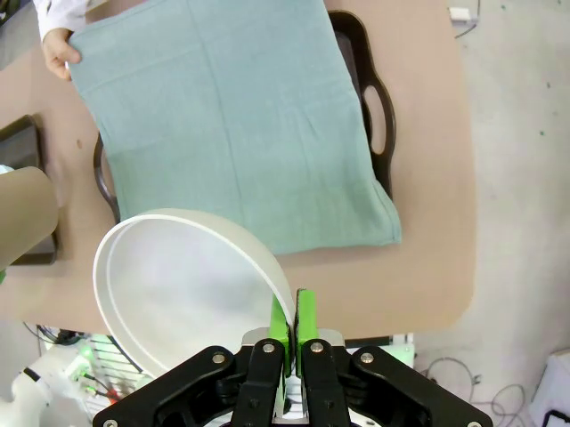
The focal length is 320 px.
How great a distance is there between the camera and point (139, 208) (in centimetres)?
44.8

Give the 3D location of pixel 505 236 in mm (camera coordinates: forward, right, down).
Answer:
(1280, 1031, 73)

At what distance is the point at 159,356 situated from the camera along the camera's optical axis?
0.545ft

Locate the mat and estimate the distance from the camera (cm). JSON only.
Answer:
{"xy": [222, 116], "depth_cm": 39.8}

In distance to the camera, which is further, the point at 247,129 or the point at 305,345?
the point at 247,129

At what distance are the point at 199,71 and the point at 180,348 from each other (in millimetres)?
342

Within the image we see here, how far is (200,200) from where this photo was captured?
16.98 inches

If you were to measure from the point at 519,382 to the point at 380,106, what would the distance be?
2.048 m

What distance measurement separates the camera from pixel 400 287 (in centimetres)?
43.1

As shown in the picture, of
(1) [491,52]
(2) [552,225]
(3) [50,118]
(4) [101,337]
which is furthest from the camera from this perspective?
(2) [552,225]

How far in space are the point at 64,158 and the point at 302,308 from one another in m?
0.537

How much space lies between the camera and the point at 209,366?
97 mm

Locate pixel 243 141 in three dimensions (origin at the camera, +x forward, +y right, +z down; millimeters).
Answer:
(405, -54, -101)

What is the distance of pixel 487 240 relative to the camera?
4.261ft

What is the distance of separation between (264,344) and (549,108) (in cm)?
169.4

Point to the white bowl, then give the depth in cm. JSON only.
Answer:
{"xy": [178, 285], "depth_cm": 16.5}

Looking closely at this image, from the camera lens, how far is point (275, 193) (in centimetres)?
41.4

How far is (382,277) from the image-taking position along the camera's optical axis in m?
0.432

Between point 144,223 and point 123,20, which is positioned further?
point 123,20
